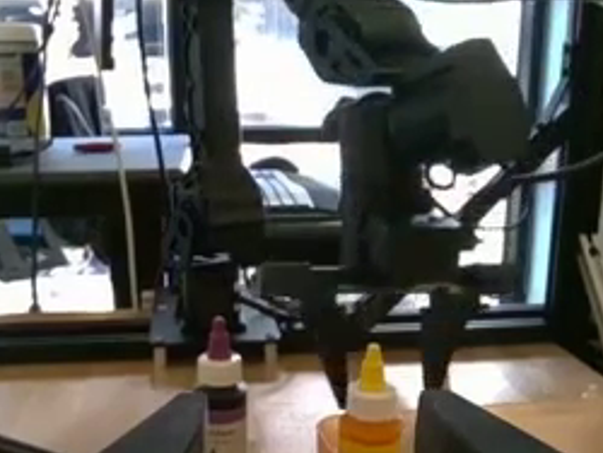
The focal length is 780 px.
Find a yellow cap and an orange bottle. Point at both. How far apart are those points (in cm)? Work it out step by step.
Yellow cap: pixel (372, 369), depth ≈ 45.0 cm
Orange bottle: pixel (372, 420), depth ≈ 45.1 cm
Offset across the image ≈ 2.9 cm
Depth offset = 45.1 − 45.0 = 0.1 cm
Distance = √(offset across the image² + depth offset²) = √(2.9² + 0.1²) = 2.9 cm
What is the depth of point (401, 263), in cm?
49.1
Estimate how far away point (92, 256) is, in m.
1.183
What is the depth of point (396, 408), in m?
0.451
